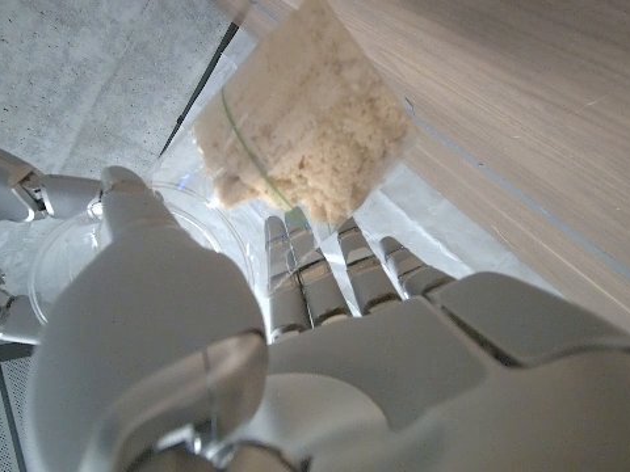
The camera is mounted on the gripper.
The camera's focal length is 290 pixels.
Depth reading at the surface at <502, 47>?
The depth is 19.5 cm.
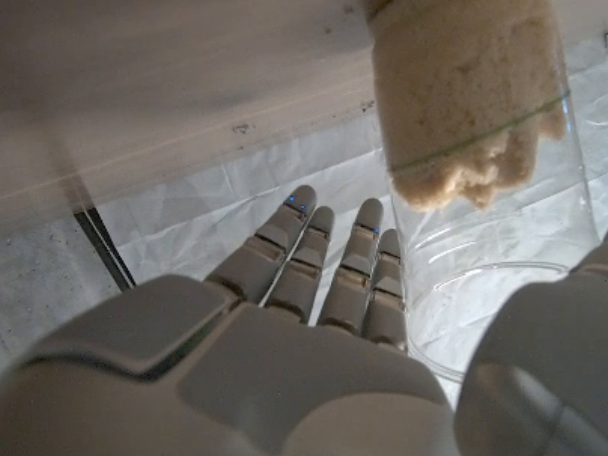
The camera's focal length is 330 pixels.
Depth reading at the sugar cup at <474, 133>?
The depth is 9.6 cm.
